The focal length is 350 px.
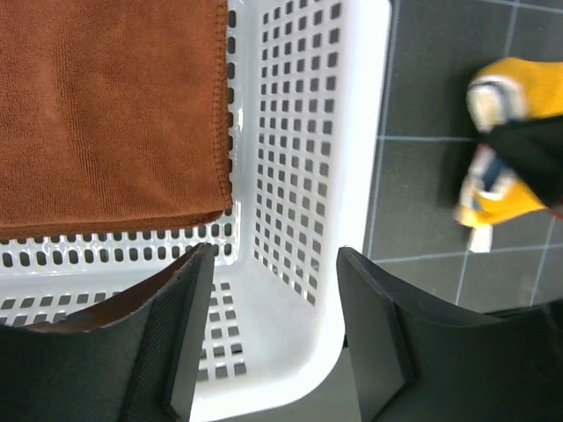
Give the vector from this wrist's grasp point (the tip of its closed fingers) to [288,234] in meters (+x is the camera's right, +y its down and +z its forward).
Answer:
(0.007, -0.005, 0.059)

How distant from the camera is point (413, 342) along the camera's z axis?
6.7 centimetres

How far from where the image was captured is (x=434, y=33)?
265 mm

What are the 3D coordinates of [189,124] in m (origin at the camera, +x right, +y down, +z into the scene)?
(-0.057, -0.055, 0.212)

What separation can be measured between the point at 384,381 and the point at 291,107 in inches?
5.86

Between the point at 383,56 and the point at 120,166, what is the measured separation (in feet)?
0.516

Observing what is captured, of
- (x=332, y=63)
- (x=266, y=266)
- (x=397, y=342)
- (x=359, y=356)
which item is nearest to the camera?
(x=397, y=342)

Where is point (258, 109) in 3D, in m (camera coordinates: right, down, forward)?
(-0.016, -0.068, 0.227)

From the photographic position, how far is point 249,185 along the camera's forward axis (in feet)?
0.823

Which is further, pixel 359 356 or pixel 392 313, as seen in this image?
pixel 359 356

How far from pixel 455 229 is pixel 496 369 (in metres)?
0.305

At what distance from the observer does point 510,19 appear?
280mm

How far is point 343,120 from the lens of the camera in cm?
15.6

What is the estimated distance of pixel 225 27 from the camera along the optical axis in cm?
20.4

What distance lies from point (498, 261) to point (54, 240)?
392mm

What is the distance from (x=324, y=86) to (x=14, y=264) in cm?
22.1

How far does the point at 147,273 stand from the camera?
9.52 inches

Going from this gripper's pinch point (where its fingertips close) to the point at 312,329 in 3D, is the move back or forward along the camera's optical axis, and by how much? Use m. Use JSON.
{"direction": "forward", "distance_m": 0.038}

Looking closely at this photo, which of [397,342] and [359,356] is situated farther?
[359,356]

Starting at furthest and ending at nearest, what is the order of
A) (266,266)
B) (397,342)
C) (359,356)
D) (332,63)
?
(266,266) → (332,63) → (359,356) → (397,342)

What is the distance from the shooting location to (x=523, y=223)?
34.5cm

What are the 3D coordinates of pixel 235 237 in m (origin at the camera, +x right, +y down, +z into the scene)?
(-0.035, 0.018, 0.257)

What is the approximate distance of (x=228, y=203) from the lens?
23.1 cm

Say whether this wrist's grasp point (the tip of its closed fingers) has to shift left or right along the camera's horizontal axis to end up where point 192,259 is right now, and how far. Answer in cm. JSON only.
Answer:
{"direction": "left", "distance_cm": 2.9}

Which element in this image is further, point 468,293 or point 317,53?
point 468,293

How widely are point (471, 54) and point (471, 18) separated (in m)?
0.026

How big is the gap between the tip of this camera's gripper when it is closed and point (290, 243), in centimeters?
5.6
